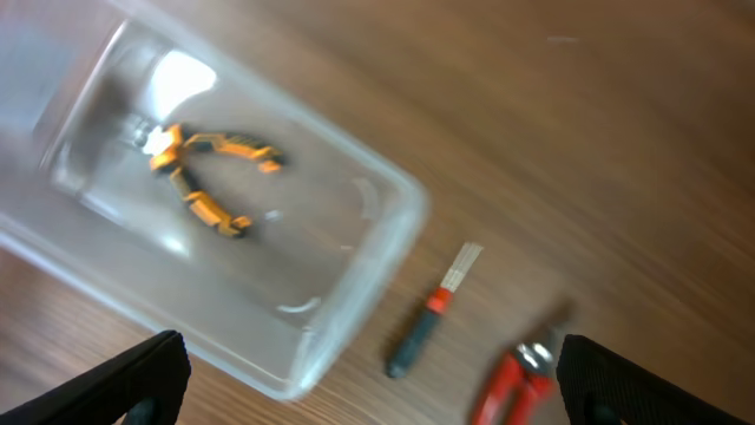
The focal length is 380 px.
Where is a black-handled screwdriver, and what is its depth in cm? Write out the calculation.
Pixel: (402, 359)
Endpoints: (391, 377), (476, 244)
Span in pixels = sqrt((476 - 391)**2 + (377 - 244)**2) = 158 px
True span ~ 14.9 cm
Distance = focal length * true span / span in pixels = 380 * 14.9 / 158 = 35.8 cm
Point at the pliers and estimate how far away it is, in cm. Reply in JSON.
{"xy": [523, 378], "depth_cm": 36.8}
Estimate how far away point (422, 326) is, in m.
0.356
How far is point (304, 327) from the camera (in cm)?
37.0
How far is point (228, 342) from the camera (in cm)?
36.9
